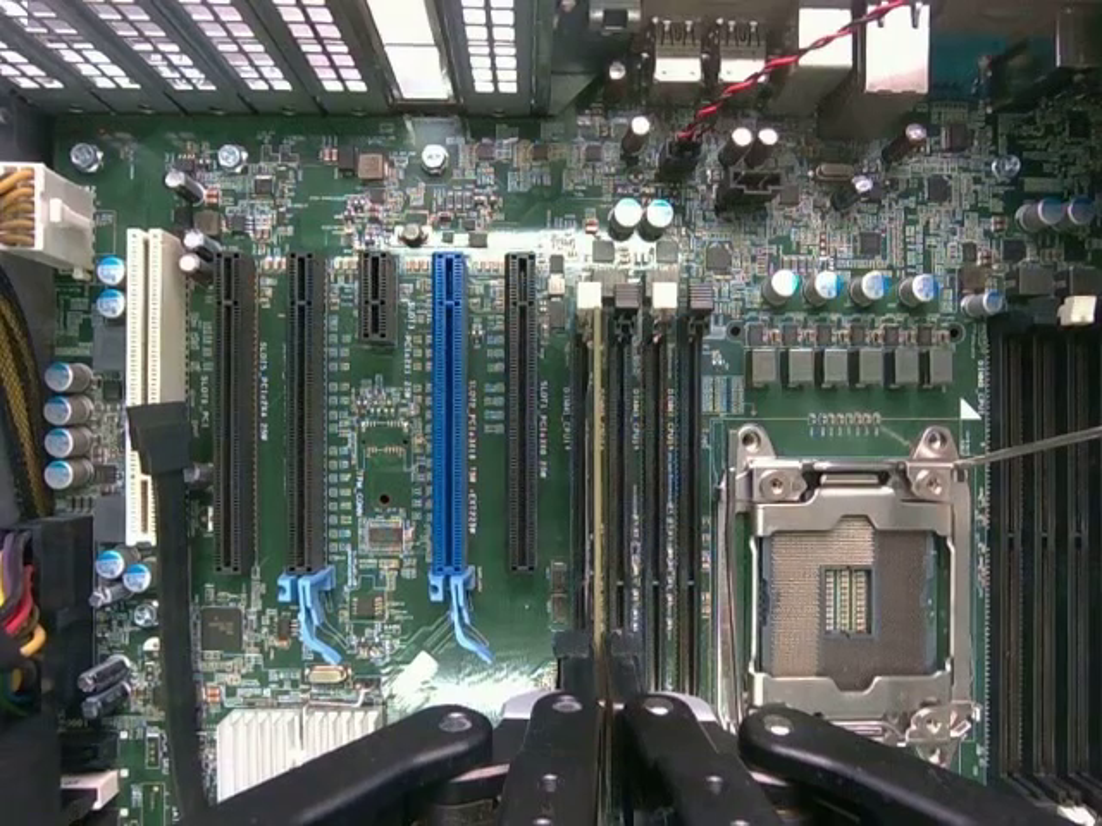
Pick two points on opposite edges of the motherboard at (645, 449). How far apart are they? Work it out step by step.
True span ≈ 27.3 cm
Edge pixels: (53, 474), (989, 436)
Span in the image = √((989 − 53)² + (474 − 436)²) = 937 px
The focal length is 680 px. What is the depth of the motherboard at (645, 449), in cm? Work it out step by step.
Distance = focal length × true span / span in the image = 680 × 27.3 / 937 = 19.8 cm
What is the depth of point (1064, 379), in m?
0.202
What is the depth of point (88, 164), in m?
0.195
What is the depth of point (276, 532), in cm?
19.7
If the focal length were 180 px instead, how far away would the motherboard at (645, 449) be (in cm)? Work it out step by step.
Distance = focal length × true span / span in the image = 180 × 27.3 / 937 = 5.2 cm
